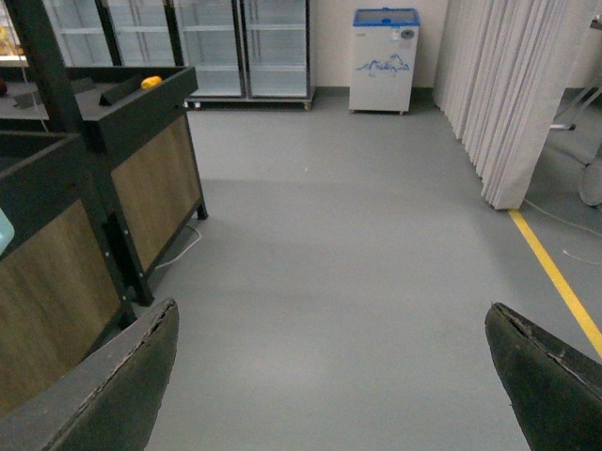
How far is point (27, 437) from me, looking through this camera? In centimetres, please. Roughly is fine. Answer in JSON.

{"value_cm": 6}

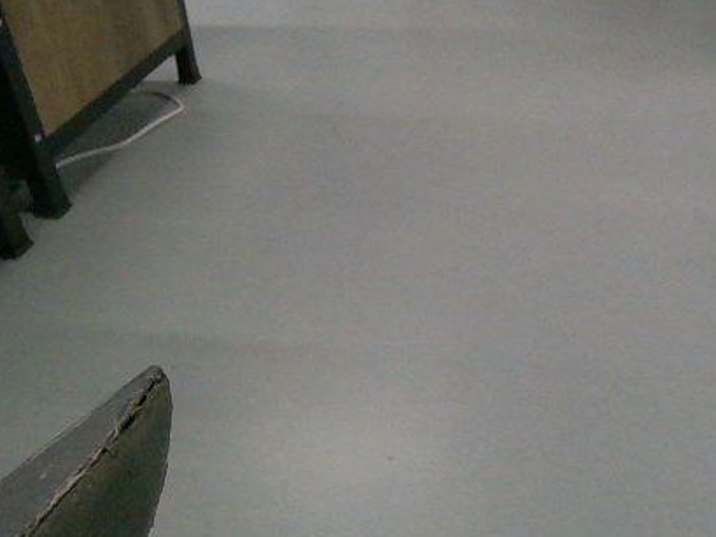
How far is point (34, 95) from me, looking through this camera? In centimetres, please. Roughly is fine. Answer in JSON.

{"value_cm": 121}

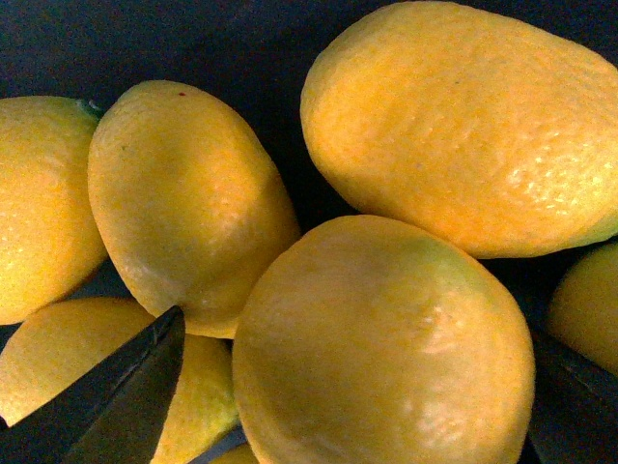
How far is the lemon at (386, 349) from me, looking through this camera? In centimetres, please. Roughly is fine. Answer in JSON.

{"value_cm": 6}

